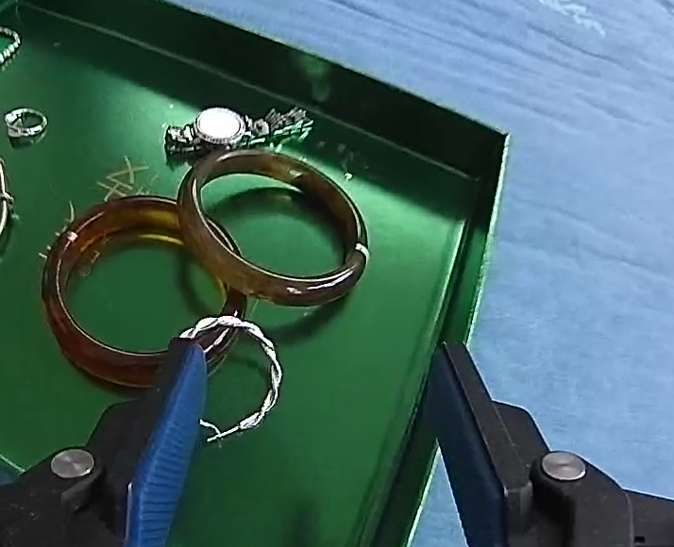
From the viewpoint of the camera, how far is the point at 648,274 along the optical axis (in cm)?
28.0

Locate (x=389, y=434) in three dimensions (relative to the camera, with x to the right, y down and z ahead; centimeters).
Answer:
(1.9, 5.8, 20.2)

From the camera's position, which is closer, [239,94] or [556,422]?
[556,422]

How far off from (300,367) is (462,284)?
72mm

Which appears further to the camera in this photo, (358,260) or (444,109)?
(444,109)

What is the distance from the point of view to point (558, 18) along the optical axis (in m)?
0.438

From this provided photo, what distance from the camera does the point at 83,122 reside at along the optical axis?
247mm

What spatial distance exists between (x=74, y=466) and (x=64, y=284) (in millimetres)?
133

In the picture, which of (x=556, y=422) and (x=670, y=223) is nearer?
(x=556, y=422)

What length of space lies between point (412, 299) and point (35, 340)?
14.8cm

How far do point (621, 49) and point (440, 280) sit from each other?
0.345 metres

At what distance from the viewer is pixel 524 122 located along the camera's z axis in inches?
13.03

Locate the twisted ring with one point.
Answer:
(253,375)

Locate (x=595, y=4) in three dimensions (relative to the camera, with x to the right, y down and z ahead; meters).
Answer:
(0.257, -0.256, 0.485)

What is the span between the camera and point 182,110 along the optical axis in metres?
0.264

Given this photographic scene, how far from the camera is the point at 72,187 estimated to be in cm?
22.6

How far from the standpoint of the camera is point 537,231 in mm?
277

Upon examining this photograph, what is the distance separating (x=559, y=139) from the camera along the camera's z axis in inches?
12.98
